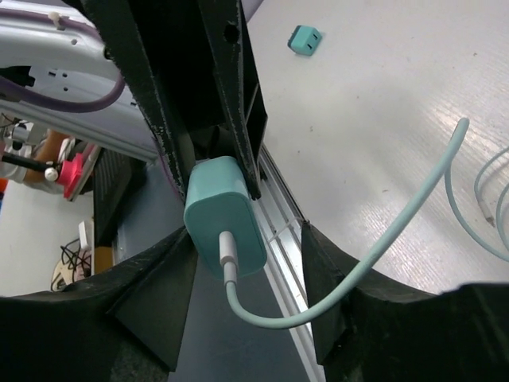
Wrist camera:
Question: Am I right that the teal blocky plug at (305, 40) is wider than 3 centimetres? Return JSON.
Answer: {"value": true}

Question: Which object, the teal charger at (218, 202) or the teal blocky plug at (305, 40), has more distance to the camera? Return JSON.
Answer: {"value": "teal blocky plug"}

